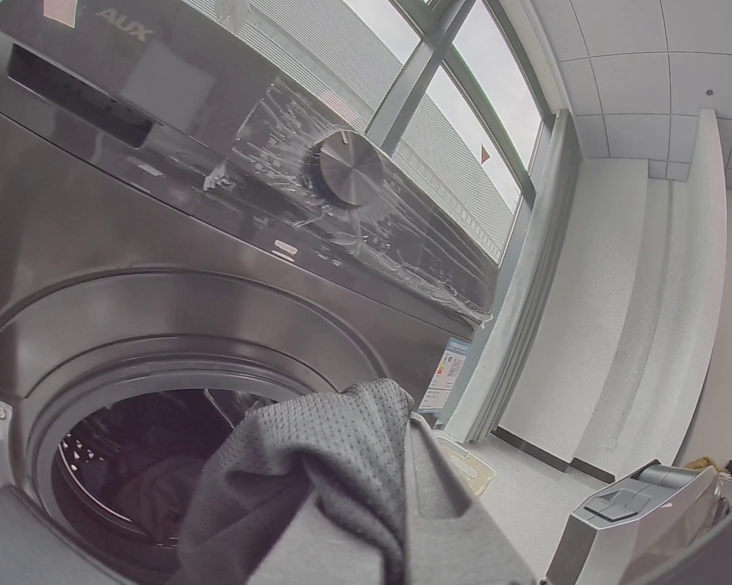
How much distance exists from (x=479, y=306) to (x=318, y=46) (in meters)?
1.078

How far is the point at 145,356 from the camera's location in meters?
0.160

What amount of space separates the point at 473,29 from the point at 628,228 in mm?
1986

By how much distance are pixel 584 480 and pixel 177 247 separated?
268.8 cm

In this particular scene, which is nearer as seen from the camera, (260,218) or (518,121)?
(260,218)

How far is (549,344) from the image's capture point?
200.0 cm

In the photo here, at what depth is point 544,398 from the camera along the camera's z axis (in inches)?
76.07

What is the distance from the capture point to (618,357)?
164.7 cm

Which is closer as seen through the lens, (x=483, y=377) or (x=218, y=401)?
(x=218, y=401)

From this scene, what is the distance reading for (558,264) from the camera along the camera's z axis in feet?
6.808

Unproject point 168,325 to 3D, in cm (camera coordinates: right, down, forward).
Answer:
(-13.3, 2.5, 16.6)

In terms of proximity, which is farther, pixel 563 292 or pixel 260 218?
pixel 563 292

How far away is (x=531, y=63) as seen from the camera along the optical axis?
1.450 meters

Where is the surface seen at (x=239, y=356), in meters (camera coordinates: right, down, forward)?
(-0.096, 0.050, 0.201)

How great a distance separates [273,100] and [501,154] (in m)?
1.944

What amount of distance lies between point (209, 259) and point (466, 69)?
1700mm

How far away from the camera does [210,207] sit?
0.506 ft

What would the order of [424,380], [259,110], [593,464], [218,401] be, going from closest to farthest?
1. [259,110]
2. [424,380]
3. [218,401]
4. [593,464]

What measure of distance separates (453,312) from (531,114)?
2.343 m

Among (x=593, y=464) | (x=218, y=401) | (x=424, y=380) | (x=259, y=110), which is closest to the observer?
(x=259, y=110)

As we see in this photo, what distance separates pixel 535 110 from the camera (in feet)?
5.705

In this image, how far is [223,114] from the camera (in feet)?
0.455

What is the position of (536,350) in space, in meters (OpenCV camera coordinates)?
(1.418, 0.513, 2.069)
